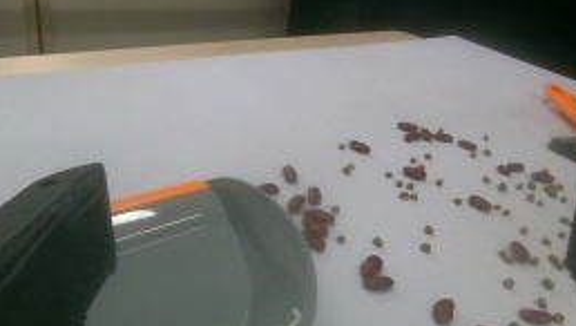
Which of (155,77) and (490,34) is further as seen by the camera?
(490,34)

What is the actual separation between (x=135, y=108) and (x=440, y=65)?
377mm

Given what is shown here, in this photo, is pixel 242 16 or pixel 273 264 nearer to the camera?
pixel 273 264

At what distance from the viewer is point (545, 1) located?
956mm

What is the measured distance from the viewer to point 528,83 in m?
0.567

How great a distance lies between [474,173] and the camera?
1.145 feet

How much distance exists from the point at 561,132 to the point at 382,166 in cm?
21.6

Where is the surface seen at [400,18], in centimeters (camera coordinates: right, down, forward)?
(33.9, -43.2, 143.8)

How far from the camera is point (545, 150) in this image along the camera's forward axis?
1.316ft

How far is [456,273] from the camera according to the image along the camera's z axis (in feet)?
0.820

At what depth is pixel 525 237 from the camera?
0.941 feet

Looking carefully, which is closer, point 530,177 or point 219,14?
point 530,177

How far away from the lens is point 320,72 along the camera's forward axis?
49.2 cm

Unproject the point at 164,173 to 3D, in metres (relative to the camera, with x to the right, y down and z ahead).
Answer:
(-0.074, 0.006, 0.291)

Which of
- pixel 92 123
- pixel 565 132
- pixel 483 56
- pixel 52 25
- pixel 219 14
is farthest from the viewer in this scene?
pixel 219 14

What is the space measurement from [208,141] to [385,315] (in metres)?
0.172

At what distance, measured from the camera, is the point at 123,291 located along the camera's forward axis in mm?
205

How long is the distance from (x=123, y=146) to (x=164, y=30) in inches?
56.29

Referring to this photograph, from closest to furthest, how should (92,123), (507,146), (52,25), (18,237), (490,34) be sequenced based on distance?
(18,237) → (92,123) → (507,146) → (490,34) → (52,25)

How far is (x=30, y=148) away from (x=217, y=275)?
0.155 metres

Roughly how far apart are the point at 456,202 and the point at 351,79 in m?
0.216

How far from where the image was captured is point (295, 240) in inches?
8.30

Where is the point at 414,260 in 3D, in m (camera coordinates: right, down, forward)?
(0.066, 0.051, 0.254)
